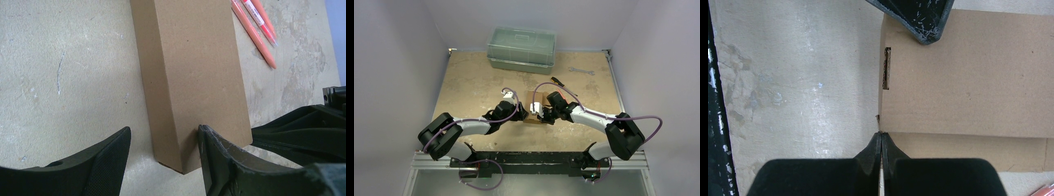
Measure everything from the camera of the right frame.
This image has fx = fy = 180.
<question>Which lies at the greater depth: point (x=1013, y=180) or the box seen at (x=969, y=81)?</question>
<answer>Point (x=1013, y=180)</answer>
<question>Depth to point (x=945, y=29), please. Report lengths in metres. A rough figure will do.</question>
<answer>0.12 m</answer>
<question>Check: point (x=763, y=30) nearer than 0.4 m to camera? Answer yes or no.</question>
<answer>Yes</answer>
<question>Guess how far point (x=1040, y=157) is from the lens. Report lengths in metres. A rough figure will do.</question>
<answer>0.18 m</answer>
